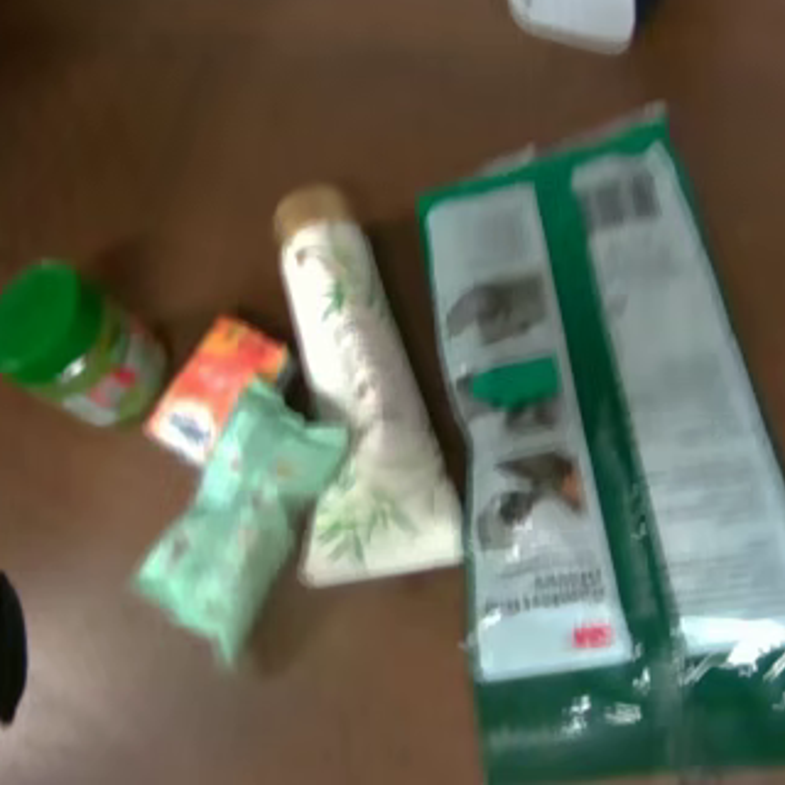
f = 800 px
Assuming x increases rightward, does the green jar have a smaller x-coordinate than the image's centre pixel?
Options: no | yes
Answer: yes
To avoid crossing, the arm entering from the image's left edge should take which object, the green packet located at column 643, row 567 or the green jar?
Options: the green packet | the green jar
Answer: the green jar
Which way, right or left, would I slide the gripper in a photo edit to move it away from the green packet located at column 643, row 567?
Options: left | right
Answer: left
